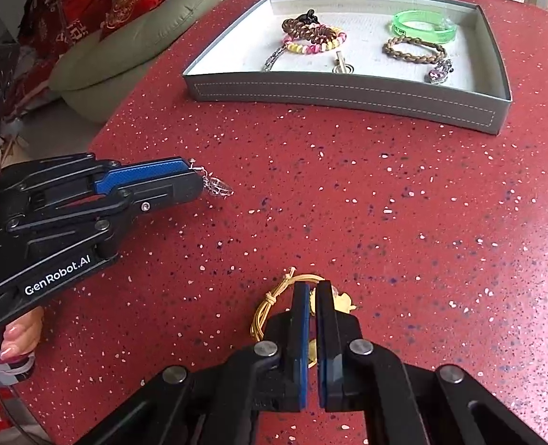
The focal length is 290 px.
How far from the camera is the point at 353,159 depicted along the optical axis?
0.20 metres

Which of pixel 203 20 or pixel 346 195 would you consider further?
pixel 203 20

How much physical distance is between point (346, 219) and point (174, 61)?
364mm

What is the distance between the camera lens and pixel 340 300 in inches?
5.88

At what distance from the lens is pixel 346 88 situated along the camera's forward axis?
20.1 centimetres

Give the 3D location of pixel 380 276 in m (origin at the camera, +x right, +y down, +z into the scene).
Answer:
(0.060, 0.031, 0.156)

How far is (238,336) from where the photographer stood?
0.537 ft

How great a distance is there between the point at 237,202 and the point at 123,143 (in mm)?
194

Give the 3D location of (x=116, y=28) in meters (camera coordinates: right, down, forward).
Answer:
(-0.773, -0.891, 1.005)

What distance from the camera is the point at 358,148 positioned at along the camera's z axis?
200 millimetres

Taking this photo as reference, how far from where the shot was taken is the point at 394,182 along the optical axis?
18.0 cm

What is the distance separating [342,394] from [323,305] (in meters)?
0.04

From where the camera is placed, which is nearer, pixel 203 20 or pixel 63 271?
pixel 63 271

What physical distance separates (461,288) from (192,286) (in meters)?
0.17

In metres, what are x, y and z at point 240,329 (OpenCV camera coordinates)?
(-0.021, 0.063, 0.165)

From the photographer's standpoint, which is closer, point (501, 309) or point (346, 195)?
point (501, 309)

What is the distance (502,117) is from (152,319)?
28.8 centimetres

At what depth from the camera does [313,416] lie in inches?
5.14

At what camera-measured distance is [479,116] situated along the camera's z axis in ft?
0.54

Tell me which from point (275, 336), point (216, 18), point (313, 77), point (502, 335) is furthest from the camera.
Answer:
point (216, 18)

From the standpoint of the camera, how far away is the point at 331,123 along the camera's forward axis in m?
0.22

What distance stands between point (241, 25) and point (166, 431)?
38.9 cm

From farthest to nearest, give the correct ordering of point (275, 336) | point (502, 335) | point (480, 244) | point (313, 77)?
point (313, 77), point (480, 244), point (502, 335), point (275, 336)
